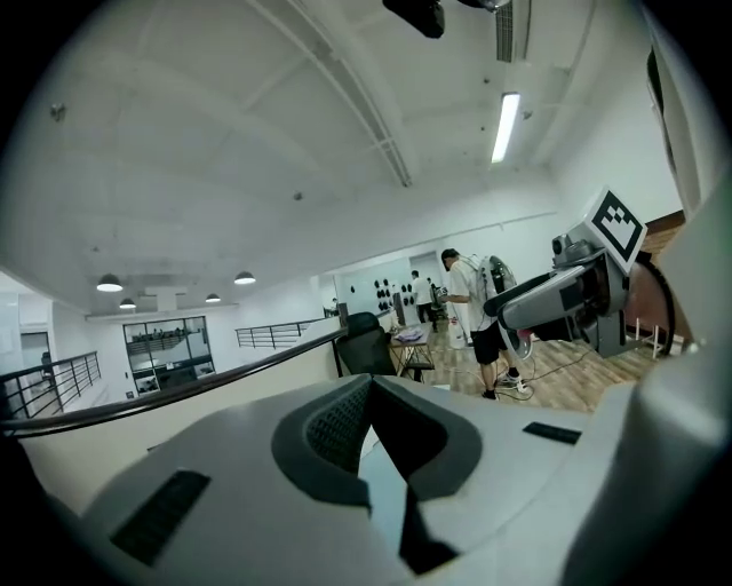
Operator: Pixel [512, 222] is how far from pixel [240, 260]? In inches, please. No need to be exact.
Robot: Approximately 280 in
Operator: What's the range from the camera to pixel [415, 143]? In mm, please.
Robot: Approximately 2197 mm
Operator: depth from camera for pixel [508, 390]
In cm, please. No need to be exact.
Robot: Approximately 155 cm
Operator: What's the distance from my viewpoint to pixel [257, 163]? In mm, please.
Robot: Approximately 2043 mm
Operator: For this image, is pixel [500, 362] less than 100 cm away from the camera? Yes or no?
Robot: No
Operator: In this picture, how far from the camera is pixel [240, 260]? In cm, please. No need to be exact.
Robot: Approximately 476 cm
